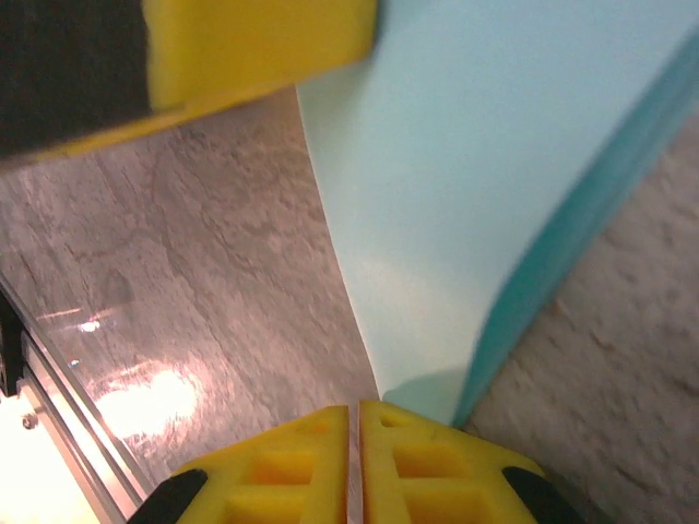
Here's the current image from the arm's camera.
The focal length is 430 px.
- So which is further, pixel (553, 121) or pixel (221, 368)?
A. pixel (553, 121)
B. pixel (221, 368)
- B
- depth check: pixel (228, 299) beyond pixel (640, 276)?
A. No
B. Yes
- B
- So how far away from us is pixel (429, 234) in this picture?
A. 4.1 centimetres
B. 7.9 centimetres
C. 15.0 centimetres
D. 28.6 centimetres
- B
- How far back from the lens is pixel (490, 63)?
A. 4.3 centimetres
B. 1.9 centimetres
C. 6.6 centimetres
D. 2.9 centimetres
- C
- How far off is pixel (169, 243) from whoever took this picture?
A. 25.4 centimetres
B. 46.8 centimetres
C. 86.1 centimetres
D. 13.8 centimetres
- D
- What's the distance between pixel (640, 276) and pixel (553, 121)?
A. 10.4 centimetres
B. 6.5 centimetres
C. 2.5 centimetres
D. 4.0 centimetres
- C
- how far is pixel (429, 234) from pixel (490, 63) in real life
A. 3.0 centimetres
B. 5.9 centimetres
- A
